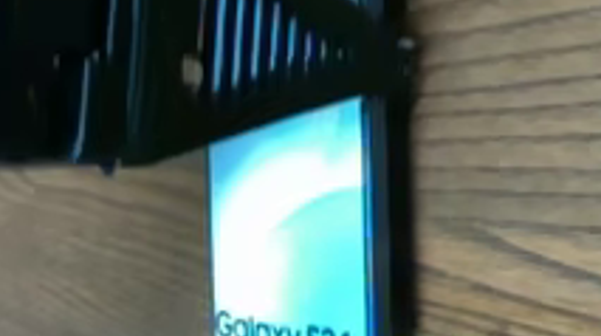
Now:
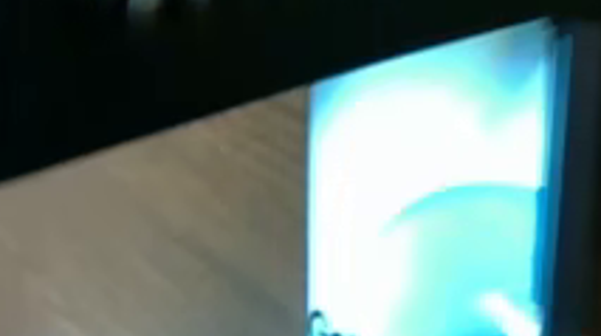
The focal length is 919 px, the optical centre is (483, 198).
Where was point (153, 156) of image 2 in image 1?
[24, 268]
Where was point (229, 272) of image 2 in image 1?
out of view
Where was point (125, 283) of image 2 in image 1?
out of view
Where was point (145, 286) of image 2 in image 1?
out of view
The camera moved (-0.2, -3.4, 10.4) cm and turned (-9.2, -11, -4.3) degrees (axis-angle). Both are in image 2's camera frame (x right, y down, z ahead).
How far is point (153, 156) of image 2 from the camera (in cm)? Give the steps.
Match in image 1: (24, 268)
Lens distortion: small
Without the rotation = (24, 268) rotated by (9.2, 11, 4.3) degrees = (228, 94)
Disparity in x = 228 - 153 = 75 px
Pixels from centre = 228 - 483 = -255 px
Depth = (focal length × move right - pixels from centre × move ahead) / disparity = (919 × (-0.2) - (-255) × 10.4) / 75 = (-183.8 - (-2652)) / 75 = 2468.2 / 75 = 32.9 cm
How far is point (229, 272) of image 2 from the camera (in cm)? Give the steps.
Match in image 1: out of view, so can't triangulate
Depth by eye ≈ 29.4 cm
